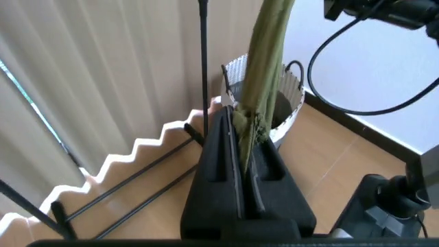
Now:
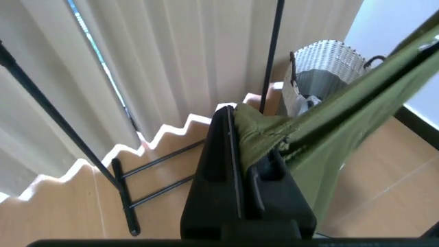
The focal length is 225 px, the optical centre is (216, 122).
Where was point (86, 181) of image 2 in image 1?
[18, 238]
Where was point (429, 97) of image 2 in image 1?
[339, 91]
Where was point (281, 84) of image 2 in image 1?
[220, 96]
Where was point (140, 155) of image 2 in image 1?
[86, 192]
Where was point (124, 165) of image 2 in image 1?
[67, 206]
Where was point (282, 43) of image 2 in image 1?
[211, 60]
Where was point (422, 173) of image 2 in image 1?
[348, 154]
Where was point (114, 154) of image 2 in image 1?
[54, 197]
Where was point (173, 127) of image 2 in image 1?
[119, 155]
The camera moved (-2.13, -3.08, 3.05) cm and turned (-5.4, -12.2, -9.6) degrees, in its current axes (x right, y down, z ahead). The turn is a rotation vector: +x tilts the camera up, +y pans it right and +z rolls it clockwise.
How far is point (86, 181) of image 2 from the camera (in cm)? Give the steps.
Match in image 1: (18, 238)
Lens distortion: small
Without the rotation = (18, 238) rotated by (5.4, 12.2, 9.6) degrees = (84, 174)
Parallax in y = 174 − 181 = -7 px, too small to triangulate
Depth ≈ 109.3 cm
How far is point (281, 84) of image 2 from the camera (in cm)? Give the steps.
Match in image 1: (220, 96)
Lens distortion: small
Without the rotation = (220, 96) rotated by (5.4, 12.2, 9.6) degrees = (275, 78)
Parallax in x = 275 − 281 = -6 px, too small to triangulate
Depth ≈ 139.9 cm
